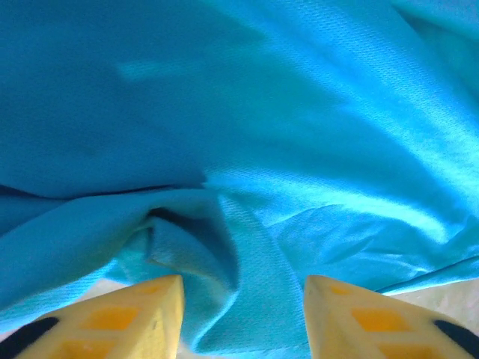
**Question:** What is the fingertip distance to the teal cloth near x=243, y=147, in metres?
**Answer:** 0.067 m

